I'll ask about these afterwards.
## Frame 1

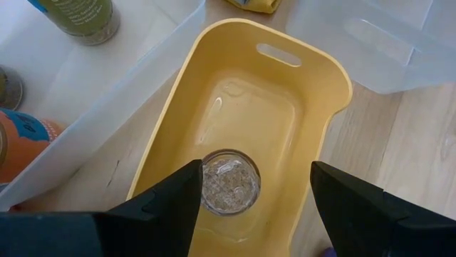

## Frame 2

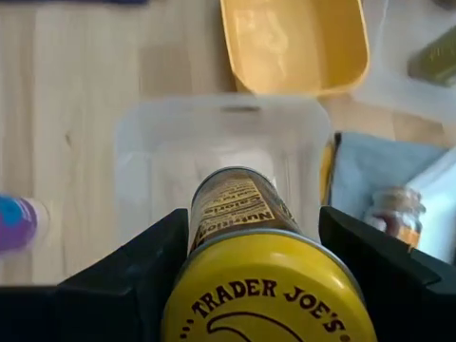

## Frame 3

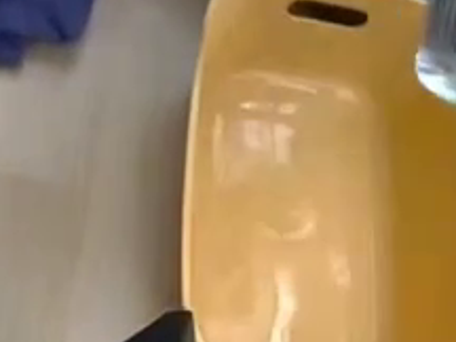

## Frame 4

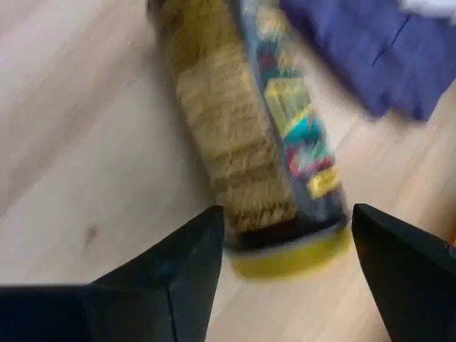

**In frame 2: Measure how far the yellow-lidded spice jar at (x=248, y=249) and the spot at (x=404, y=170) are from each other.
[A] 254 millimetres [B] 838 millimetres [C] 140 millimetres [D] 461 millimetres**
A

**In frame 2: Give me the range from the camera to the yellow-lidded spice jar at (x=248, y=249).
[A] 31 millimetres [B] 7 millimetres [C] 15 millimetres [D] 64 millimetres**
D

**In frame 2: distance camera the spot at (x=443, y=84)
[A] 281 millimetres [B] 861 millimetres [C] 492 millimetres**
A

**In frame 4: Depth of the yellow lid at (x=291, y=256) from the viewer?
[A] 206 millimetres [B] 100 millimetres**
B

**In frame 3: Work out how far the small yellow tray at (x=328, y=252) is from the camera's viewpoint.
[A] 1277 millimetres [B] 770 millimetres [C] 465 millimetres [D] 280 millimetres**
D

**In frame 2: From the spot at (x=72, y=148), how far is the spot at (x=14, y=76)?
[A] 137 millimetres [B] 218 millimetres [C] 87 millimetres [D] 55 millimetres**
C

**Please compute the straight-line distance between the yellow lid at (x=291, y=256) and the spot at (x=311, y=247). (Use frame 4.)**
7 millimetres

